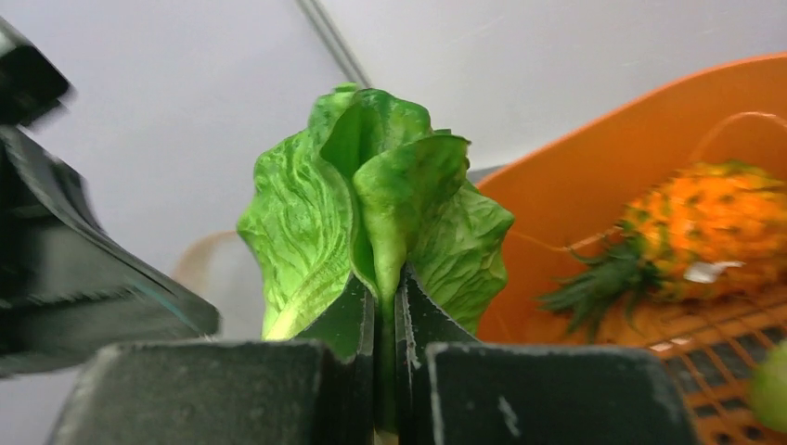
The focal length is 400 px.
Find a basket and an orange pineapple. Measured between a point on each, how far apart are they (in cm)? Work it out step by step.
Basket: at (709, 120), depth: about 31.1 cm
Orange pineapple: at (706, 222), depth: about 26.5 cm
Offset across the image: about 8.9 cm
Depth offset = 31.1 - 26.5 = 4.6 cm
Distance = sqrt(offset across the image^2 + depth offset^2) = sqrt(8.9^2 + 4.6^2) = 10.0 cm
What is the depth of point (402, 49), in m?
0.73
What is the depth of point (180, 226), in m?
0.61
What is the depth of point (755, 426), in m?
0.24
